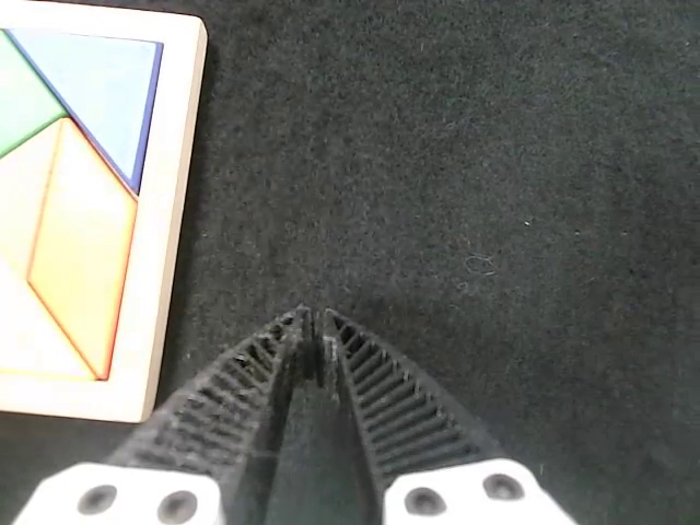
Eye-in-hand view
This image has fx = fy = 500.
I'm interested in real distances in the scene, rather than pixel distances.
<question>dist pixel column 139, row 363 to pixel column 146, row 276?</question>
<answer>Roughly 25 mm.</answer>
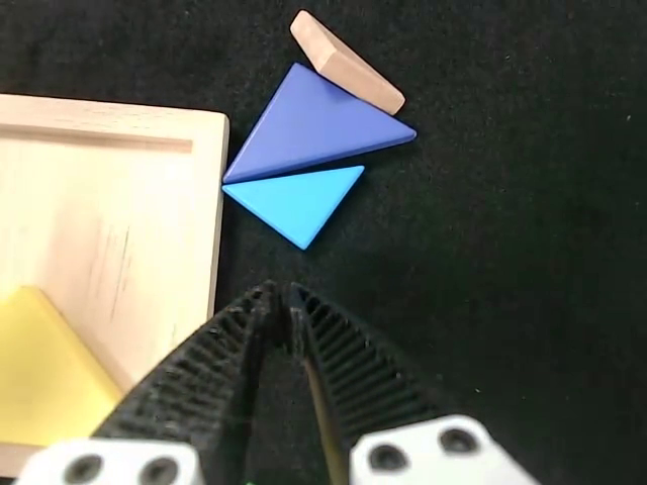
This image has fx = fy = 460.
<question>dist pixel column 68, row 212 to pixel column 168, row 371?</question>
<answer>Roughly 90 mm.</answer>
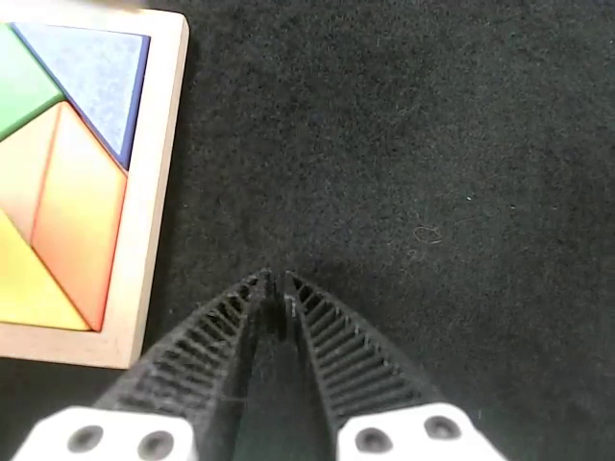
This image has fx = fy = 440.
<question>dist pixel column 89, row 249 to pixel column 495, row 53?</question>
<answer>Roughly 163 mm.</answer>
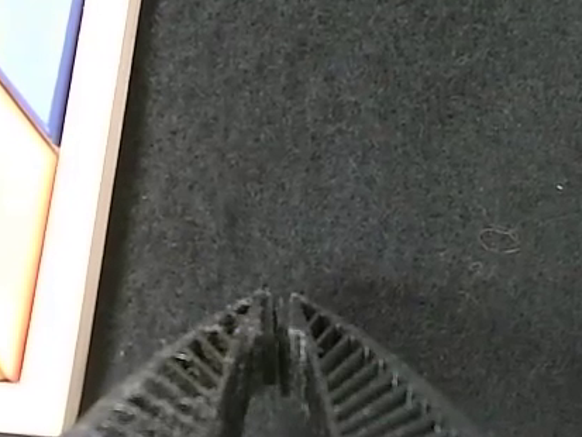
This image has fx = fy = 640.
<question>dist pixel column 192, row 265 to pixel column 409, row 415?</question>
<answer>Roughly 73 mm.</answer>
